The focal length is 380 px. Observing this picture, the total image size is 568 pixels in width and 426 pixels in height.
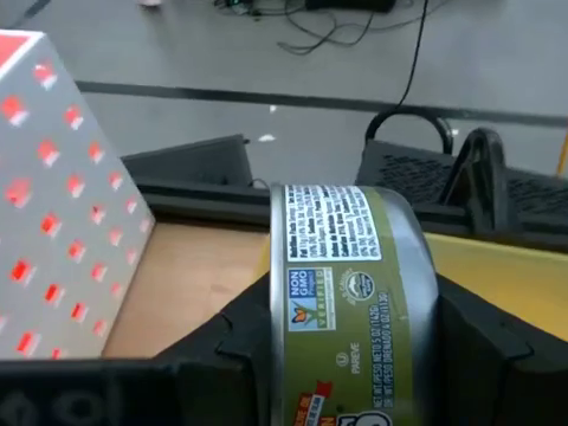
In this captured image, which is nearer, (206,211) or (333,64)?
(206,211)

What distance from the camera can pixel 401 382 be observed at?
72 millimetres

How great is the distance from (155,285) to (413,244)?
186mm

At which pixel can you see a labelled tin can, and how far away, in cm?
[337,301], 7.7 cm

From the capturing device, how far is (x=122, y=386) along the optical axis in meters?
0.04

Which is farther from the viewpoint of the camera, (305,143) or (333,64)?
(333,64)

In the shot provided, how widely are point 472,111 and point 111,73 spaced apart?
1567 mm

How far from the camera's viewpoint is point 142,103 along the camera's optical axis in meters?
1.63

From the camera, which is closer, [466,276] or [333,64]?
[466,276]

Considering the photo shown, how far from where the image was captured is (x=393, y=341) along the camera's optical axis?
0.241 feet

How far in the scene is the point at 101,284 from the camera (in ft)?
0.69

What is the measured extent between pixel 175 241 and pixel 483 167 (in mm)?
201

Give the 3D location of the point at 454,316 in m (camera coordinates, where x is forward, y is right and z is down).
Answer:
(0.072, 0.034, 0.020)

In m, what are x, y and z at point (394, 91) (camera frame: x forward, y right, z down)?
(1.570, 0.464, -0.507)

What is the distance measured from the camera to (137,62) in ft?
5.96

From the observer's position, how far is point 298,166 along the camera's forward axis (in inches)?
53.66

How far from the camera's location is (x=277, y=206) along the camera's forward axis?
97 millimetres

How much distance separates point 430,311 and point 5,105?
0.526ft
